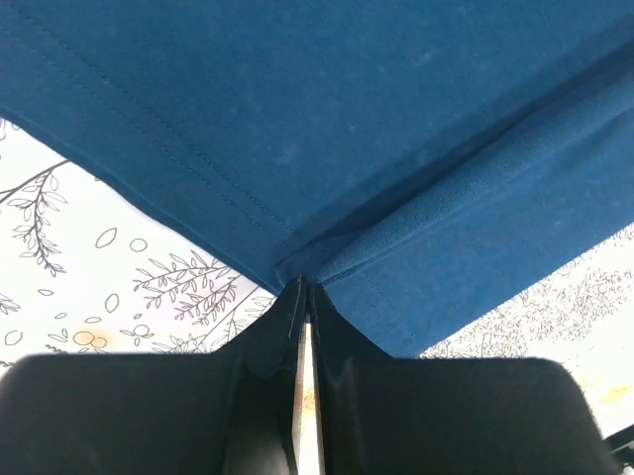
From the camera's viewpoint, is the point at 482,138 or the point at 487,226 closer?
the point at 482,138

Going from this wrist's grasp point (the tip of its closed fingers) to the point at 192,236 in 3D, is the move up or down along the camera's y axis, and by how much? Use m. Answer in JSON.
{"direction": "up", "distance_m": 0.020}

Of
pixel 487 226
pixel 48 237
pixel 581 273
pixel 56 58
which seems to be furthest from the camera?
pixel 581 273

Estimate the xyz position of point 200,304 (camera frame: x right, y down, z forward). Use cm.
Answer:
(-4.6, 2.7, 16.6)

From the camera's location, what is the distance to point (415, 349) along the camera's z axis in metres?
0.195

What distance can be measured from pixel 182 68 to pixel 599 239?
0.192 m

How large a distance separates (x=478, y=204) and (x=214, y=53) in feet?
0.367

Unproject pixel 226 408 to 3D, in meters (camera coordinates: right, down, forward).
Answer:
(-0.007, 0.014, 0.031)

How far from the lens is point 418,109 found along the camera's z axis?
5.20 inches

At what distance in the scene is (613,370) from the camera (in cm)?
25.3

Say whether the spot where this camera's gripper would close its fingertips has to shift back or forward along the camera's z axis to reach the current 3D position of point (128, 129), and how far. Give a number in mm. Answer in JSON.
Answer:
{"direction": "back", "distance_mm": 28}

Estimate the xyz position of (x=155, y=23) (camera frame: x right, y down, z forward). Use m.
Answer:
(-0.043, -0.061, 0.108)

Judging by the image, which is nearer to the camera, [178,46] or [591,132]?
[178,46]

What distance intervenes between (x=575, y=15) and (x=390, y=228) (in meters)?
0.091

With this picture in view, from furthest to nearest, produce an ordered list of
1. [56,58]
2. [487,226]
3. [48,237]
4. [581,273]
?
[581,273] > [487,226] > [48,237] > [56,58]

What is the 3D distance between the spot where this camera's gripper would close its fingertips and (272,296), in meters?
0.027

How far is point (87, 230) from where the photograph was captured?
0.457ft

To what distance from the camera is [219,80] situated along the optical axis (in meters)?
0.118

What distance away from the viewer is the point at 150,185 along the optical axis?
132 mm

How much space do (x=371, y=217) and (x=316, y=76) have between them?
0.057m

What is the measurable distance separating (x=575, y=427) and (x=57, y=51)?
0.137 metres

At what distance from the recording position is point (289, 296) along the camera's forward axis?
122mm

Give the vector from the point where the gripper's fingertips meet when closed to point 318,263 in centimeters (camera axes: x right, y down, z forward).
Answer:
(0.5, -0.9, 0.8)

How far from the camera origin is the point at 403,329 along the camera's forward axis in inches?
7.31

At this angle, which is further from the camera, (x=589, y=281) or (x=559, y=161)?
(x=589, y=281)

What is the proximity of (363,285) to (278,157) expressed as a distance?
0.068m

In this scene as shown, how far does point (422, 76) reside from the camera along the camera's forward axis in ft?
0.415
